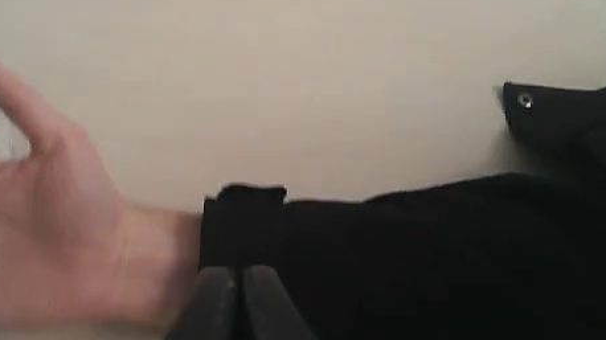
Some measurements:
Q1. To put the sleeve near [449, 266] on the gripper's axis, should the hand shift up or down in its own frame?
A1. down

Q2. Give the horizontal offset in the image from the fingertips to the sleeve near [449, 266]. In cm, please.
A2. 10.9 cm right

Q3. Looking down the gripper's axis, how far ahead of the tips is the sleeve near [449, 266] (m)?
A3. ~0.186 m

